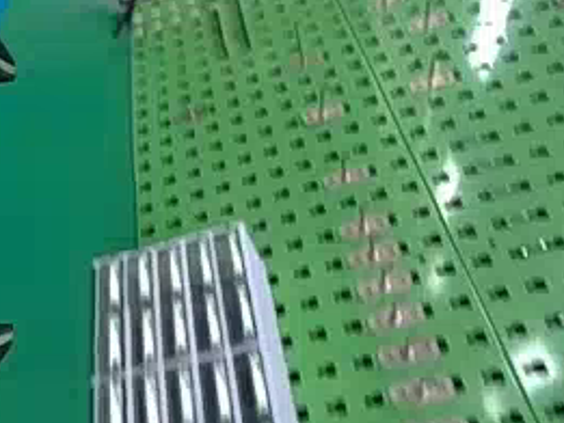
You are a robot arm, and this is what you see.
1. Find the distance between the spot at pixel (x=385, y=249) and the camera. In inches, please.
The spot at pixel (x=385, y=249) sits about 29.0 inches away.
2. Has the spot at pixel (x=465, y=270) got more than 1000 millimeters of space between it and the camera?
No
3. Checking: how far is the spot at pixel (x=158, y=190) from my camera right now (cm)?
Roughly 86.9 centimeters from the viewpoint.
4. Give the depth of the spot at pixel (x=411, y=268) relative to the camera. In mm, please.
Close to 716 millimeters.
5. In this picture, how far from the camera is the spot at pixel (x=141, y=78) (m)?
Estimated at 1.045 meters.
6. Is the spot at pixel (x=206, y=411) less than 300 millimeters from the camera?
No
